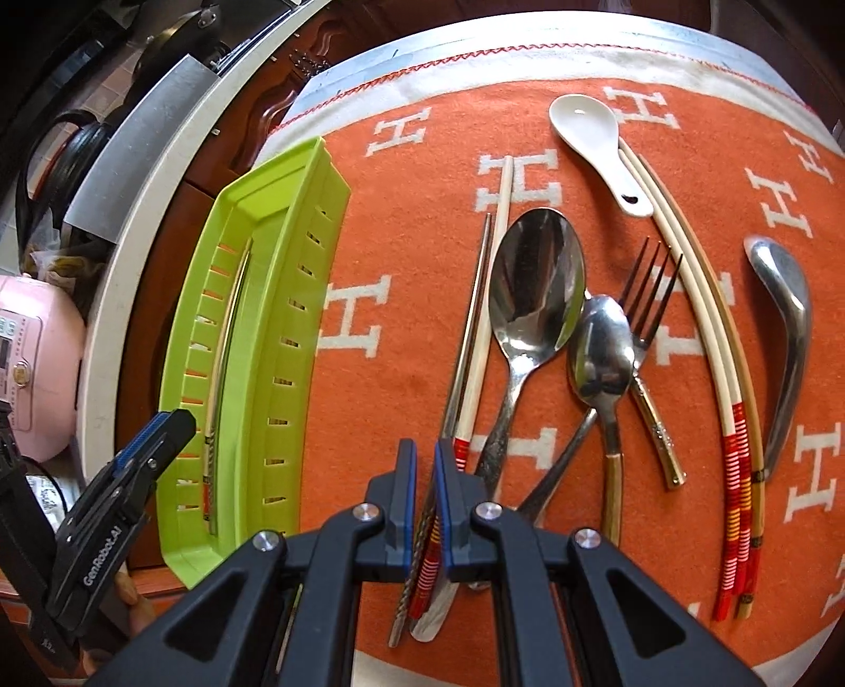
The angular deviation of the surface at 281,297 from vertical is 11°.
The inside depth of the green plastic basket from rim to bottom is 4.5 cm.
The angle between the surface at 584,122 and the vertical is 89°.
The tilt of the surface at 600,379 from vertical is 70°.
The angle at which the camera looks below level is 62°.
